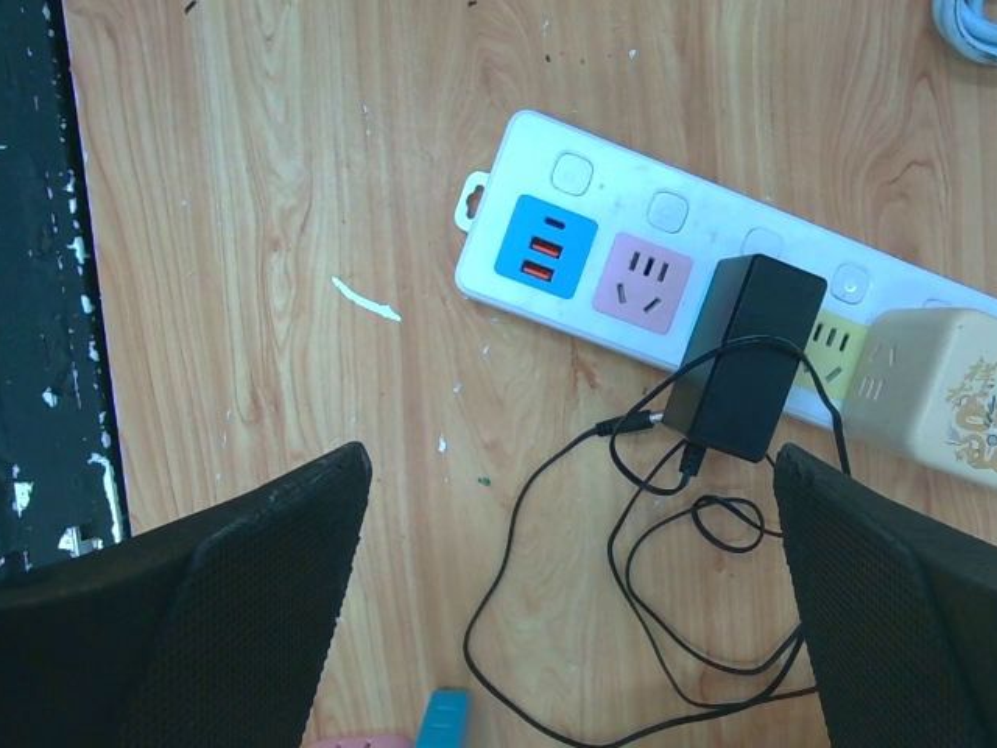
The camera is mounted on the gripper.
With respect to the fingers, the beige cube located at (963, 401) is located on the right.
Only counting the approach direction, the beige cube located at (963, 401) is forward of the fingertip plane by 2.3 inches.
